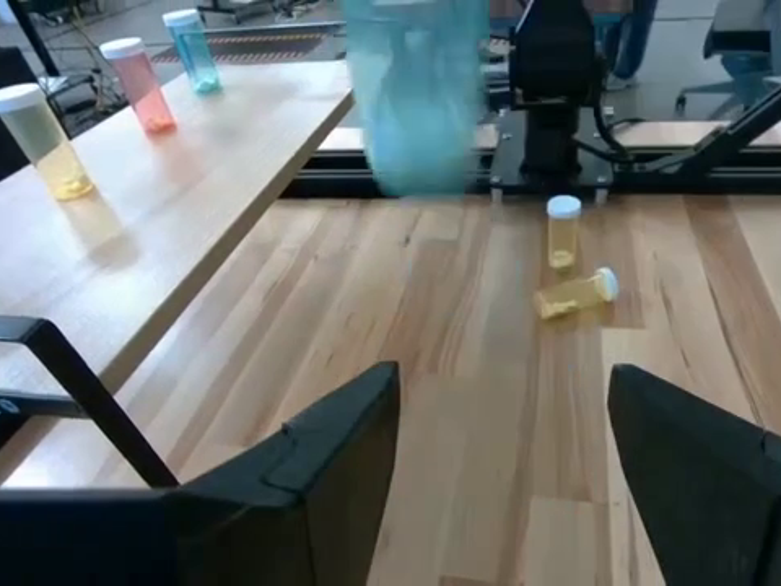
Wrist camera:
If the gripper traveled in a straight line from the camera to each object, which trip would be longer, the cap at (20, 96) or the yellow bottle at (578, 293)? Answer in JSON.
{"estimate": "the yellow bottle"}
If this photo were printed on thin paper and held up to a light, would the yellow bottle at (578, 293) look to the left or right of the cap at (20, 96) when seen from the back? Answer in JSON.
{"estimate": "left"}
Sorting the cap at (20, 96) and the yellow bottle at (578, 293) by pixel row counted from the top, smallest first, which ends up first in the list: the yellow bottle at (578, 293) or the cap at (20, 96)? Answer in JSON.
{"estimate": "the cap"}
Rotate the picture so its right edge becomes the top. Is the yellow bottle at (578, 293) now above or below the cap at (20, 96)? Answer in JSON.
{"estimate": "above"}
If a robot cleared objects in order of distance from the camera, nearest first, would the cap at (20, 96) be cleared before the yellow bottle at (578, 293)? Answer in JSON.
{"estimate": "yes"}
